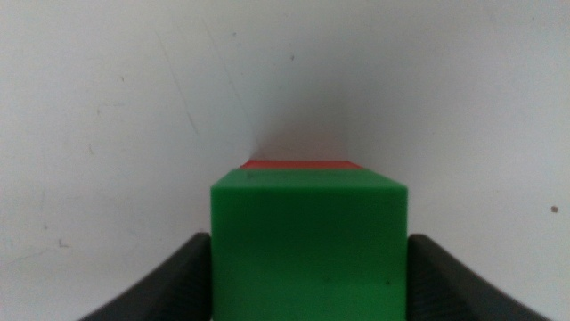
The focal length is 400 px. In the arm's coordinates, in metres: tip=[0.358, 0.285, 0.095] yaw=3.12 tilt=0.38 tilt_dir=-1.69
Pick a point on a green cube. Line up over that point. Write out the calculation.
Green cube: at (310, 241)
Where the gripper would land: (303, 271)
Error right in the image ≈ 0.001 m
Error up in the image ≈ 0.012 m
Image right, in the arm's axes = (cos(yaw), sin(yaw)) = (cos(3.12), sin(3.12)) = (-1.000, 0.022)
Image up, in the arm's axes = (-sin(yaw), cos(yaw)) = (-0.022, -1.000)
Move = error right × image right + error up × image up = 0.001 × (-1.000, 0.022) + 0.012 × (-0.022, -1.000) = (-0.001, -0.012) m
Goal = tip + move = (0.358, 0.285) + (-0.001, -0.012) = (0.357, 0.273) m
Distance to move = √((-0.001)² + (-0.012)²) = 0.012 m
Already lined up (within 0.02 m)? 0.012 < 0.02, so yes
